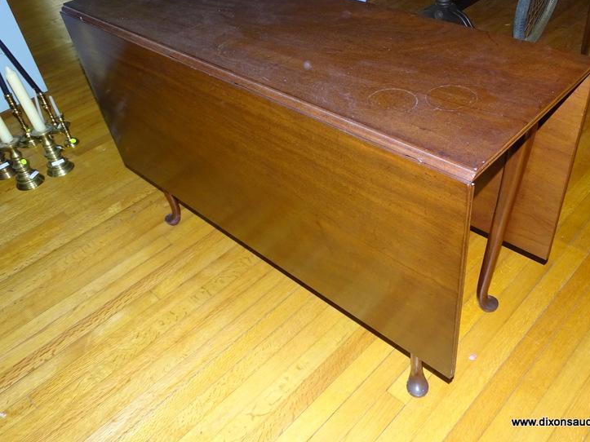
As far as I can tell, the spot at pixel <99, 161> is 3.28 metres from the camera.
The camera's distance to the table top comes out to 2.17 metres.
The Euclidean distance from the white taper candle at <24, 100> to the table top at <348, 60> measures 1.40 metres.
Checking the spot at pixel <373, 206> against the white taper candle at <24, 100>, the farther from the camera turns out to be the white taper candle at <24, 100>.
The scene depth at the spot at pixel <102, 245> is 2.87 metres.
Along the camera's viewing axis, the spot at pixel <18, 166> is 3.15 metres out.
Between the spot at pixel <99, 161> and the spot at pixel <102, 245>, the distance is 0.52 metres.
